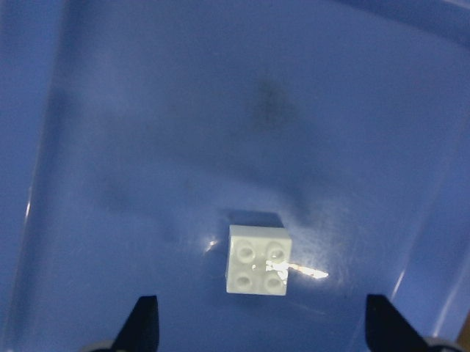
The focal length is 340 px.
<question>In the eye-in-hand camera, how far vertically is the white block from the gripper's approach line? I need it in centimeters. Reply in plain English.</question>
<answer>Around 1.5 cm up, I think.</answer>
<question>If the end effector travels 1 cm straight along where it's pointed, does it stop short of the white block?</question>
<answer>Yep</answer>
